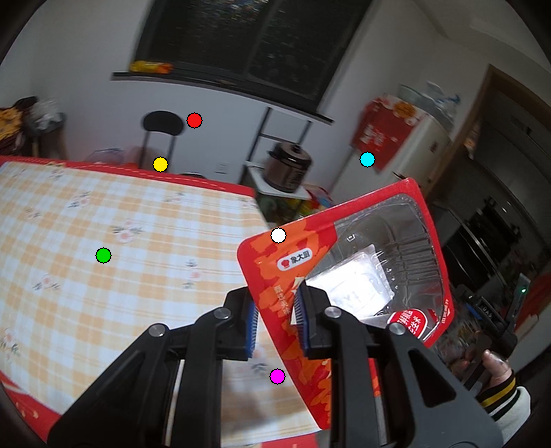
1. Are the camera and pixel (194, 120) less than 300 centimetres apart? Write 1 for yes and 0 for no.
1
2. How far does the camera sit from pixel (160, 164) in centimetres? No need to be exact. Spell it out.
One hundred twenty-nine centimetres.
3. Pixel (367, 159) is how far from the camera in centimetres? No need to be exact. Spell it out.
One hundred fifty centimetres.
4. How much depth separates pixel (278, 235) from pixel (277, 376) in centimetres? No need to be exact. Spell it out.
Sixteen centimetres.
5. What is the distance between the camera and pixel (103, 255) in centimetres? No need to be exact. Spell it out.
Thirty-one centimetres.
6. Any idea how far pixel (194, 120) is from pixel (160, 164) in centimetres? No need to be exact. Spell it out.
Forty centimetres.
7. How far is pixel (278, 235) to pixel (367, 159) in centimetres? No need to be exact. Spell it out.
One hundred sixty-four centimetres.
